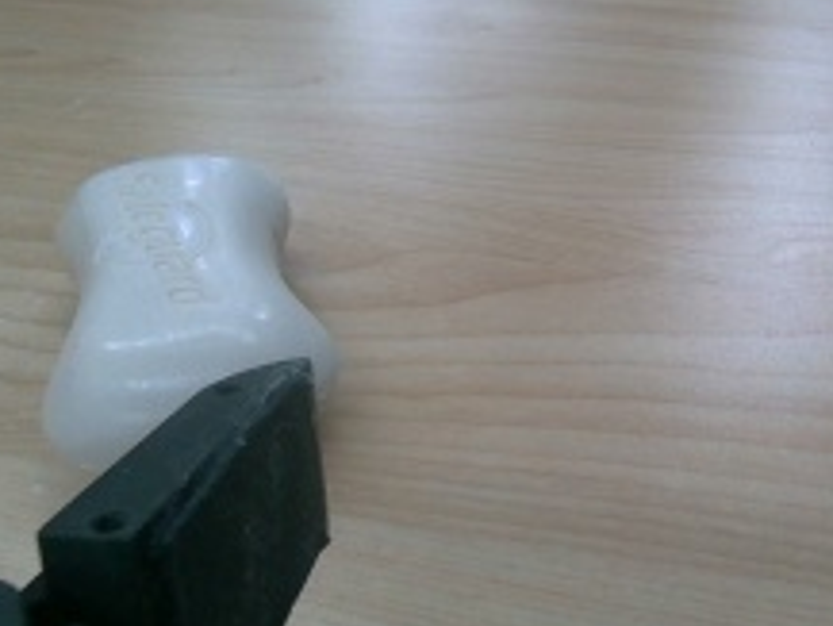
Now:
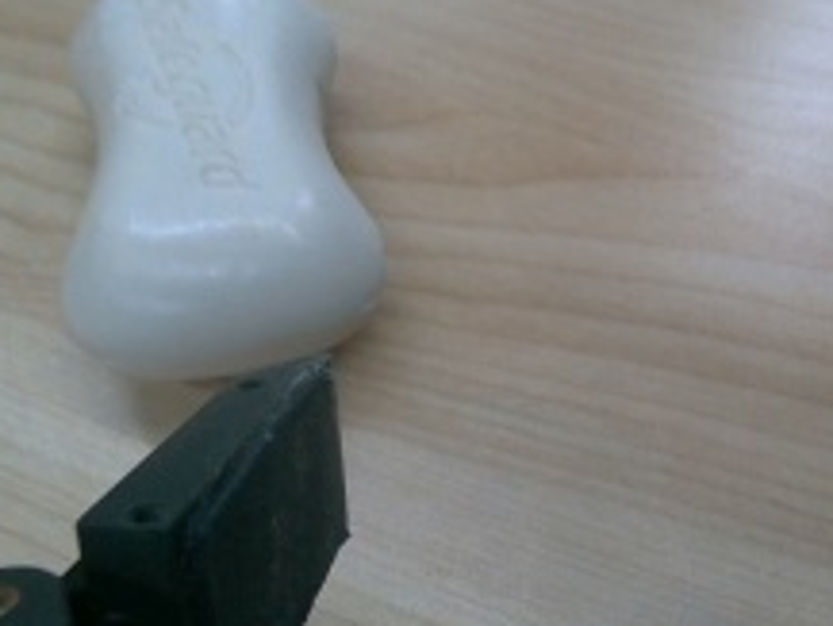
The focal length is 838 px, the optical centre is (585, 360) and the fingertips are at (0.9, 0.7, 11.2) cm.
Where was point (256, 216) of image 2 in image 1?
[217, 324]
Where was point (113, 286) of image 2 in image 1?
[89, 396]
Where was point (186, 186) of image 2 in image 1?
[155, 306]
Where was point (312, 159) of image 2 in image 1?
[269, 281]
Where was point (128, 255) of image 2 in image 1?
[104, 367]
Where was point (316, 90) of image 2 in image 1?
[272, 233]
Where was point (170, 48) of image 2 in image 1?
[143, 208]
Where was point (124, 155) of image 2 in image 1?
[101, 291]
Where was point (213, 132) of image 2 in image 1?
[178, 264]
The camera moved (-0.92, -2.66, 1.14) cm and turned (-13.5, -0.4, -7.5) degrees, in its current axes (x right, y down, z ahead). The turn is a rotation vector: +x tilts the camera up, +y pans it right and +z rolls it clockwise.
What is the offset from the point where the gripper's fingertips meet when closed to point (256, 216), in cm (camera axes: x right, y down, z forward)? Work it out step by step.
Match in image 1: (217, 324)
Lens distortion: small
With the camera's turn undone = (217, 324) rotated by (13.5, 0.4, 7.5) degrees = (229, 71)
Disparity in y = 71 - 216 = -145 px
Pixels from centre = 71 - 360 = -289 px
Depth = (focal length * move down - pixels from centre * move ahead) / disparity = (838 * (-2.66) - (-289) * 1.14) / (-145) = (-2229.08 - (-329.46)) / (-145) = -1899.62 / (-145) = 13.1 cm
Right of the camera = (x - centre x) * depth / focal length = (256 - 585) * 13.1 / 838 = -5.1 cm
Down from the camera = (y - centre y) * depth / focal length = (216 - 360) * 13.1 / 838 = -2.3 cm
From the fingertips = (right, down, depth) - fingertips = (-5.1, -2.3, 13.1) - (0.9, 0.7, 11.2) = (-6.0, -3.0, 1.9) cm
Between the fingers? no
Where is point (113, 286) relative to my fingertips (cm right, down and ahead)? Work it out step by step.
Match in image 1: (89, 396)
Lens distortion: small
With the camera's turn undone = (89, 396) rotated by (13.5, 0.4, 7.5) degrees = (96, 130)
Disparity in y = 130 - 286 = -156 px
Pixels from centre = 130 - 360 = -230 px
Depth = (focal length * move down - pixels from centre * move ahead) / disparity = (838 * (-2.66) - (-230) * 1.14) / (-156) = (-2229.08 - (-262.2)) / (-156) = -1966.88 / (-156) = 12.6 cm
Right of the camera = (x - centre x) * depth / focal length = (113 - 585) * 12.6 / 838 = -7.1 cm
Down from the camera = (y - centre y) * depth / focal length = (286 - 360) * 12.6 / 838 = -1.1 cm
From the fingertips = (right, down, depth) - fingertips = (-7.1, -1.1, 12.6) - (0.9, 0.7, 11.2) = (-8.0, -1.8, 1.4) cm
Between the fingers? no
